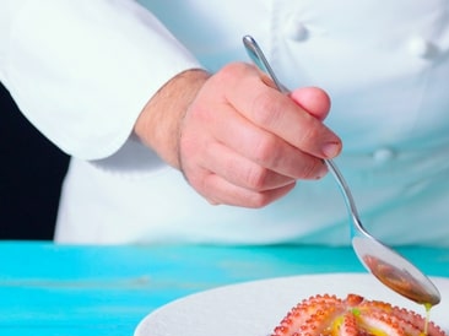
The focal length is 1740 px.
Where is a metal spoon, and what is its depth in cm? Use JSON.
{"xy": [361, 237], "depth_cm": 108.9}
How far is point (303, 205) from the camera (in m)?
1.367
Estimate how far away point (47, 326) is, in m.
1.119
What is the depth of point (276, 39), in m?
1.276
